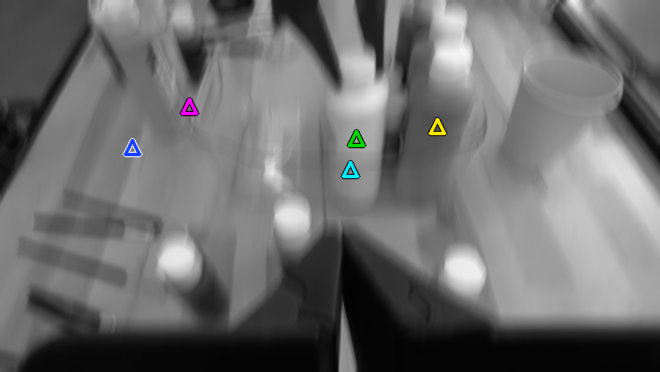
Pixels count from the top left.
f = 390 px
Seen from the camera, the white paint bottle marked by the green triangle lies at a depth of 0.315m.
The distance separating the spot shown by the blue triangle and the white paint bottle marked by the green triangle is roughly 0.296m.
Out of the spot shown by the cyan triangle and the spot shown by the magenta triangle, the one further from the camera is the spot shown by the magenta triangle.
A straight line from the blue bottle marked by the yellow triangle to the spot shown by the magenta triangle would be 0.338m long.
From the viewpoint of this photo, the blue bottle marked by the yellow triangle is 0.298m away.
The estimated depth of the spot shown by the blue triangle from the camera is 0.452m.
